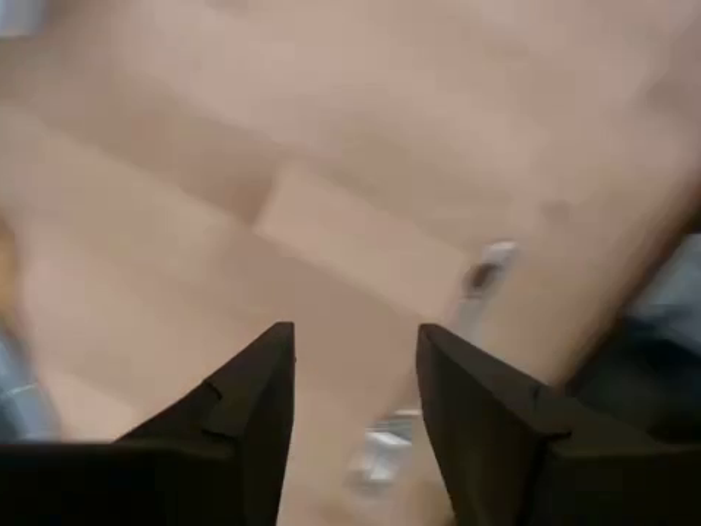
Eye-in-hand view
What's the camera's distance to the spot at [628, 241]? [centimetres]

Close to 26.2cm.

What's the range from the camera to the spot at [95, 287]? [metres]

That's 0.276m.

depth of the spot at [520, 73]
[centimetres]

About 24.0cm.

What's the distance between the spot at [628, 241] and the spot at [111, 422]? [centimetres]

Around 33.2cm.

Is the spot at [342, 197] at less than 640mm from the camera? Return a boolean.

True

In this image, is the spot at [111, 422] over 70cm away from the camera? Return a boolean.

False

